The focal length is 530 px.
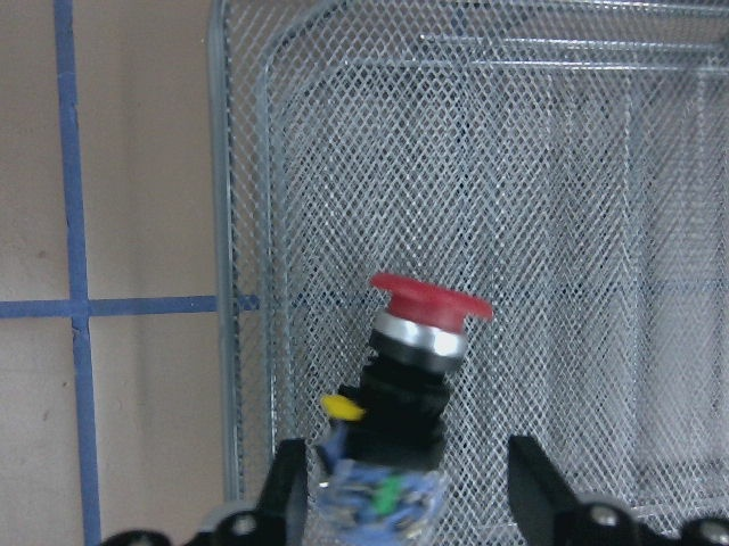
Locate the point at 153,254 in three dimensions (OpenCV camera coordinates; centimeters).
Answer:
(-12.8, -1.1, 31.8)

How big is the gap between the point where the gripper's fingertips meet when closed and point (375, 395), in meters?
0.05

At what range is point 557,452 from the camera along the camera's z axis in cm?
28.3

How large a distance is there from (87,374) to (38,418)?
38 millimetres

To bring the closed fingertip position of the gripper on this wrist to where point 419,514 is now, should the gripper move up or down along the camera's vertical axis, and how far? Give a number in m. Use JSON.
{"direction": "down", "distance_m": 0.036}

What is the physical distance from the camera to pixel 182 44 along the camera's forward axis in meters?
0.31

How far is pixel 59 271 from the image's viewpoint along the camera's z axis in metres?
0.31

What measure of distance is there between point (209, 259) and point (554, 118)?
0.688ft

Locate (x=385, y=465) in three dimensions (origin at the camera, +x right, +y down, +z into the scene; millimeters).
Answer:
(7, 73, 200)

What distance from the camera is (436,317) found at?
211 millimetres

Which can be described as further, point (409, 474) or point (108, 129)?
point (108, 129)

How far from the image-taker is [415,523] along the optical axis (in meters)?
0.20

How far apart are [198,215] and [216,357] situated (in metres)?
0.09

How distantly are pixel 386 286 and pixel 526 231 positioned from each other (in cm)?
9.2

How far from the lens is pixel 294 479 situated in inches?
5.13

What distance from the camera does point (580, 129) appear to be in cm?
26.4

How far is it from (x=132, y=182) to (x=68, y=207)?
0.128 ft

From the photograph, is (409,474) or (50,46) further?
(50,46)

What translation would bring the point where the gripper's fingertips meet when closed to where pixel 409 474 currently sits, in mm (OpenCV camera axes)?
(4, 19, 41)

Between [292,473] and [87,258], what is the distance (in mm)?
239

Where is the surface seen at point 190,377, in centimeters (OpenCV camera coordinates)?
(-10.9, 6.4, 32.7)

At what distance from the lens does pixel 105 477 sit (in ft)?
1.06

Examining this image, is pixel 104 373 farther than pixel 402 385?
Yes

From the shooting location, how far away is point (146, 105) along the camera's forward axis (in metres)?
0.31

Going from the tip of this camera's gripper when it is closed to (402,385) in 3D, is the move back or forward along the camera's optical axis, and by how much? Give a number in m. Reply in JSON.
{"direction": "forward", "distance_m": 0.047}
